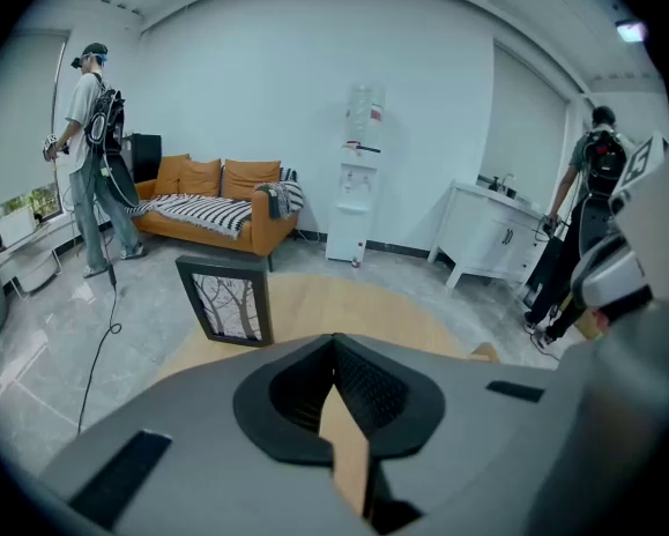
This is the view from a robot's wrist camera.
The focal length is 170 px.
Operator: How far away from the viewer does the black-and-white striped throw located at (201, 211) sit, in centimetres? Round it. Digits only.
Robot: 95
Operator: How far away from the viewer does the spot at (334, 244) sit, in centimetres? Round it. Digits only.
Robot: 129
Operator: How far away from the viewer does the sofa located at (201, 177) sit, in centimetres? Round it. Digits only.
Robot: 116
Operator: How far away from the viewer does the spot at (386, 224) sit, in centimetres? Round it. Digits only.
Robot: 151
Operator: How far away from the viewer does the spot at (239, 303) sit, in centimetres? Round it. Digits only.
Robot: 21
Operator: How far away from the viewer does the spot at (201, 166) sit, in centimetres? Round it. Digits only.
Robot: 114
